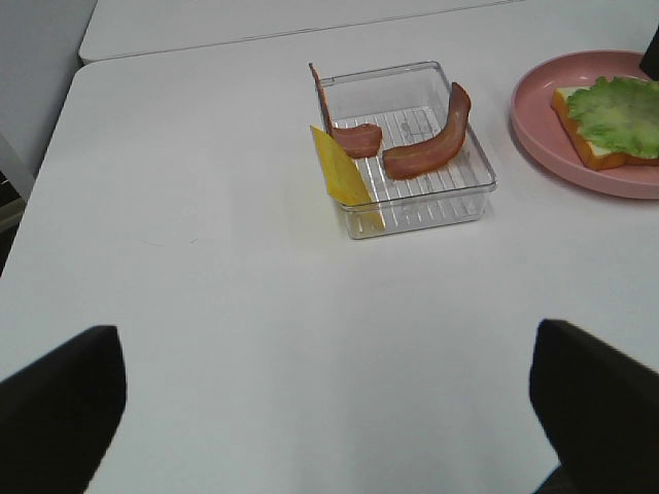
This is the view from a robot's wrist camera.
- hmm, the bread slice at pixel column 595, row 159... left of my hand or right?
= right
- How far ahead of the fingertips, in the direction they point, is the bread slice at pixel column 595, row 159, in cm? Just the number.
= 34.8
